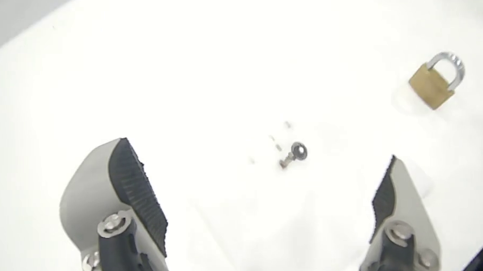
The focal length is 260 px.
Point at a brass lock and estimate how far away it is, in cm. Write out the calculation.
Pixel: (433, 84)
Endpoints: (419, 97), (458, 58)
Size in pixels = √((458 − 419)² + (97 − 58)²) = 55 px
True size ≈ 5.5 cm
Distance = focal length × true size / size in pixels = 260 × 5.5 / 55 = 26.0 cm
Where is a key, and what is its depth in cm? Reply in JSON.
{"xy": [297, 152], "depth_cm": 27.2}
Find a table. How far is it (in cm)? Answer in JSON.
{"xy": [186, 26], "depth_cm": 34.1}
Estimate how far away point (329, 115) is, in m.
0.286
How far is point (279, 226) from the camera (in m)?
0.251
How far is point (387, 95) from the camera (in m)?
0.291
